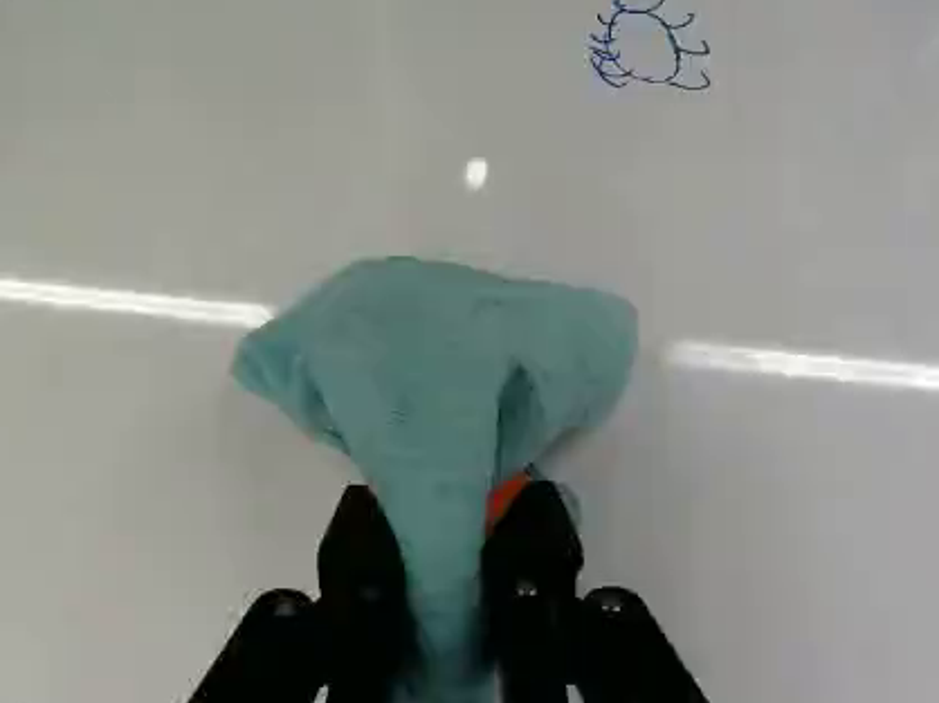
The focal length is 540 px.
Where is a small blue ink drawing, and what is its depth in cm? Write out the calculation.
Pixel: (648, 46)
Endpoints: (589, 32), (699, 39)
Apparent size = √((699 − 589)² + (39 − 32)²) = 110 px
True size ≈ 7.1 cm
Depth = focal length × true size ÷ apparent size = 540 × 7.1 ÷ 110 = 34.9 cm
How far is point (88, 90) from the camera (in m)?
0.35
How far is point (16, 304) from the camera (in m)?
0.30
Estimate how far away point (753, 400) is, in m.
0.26
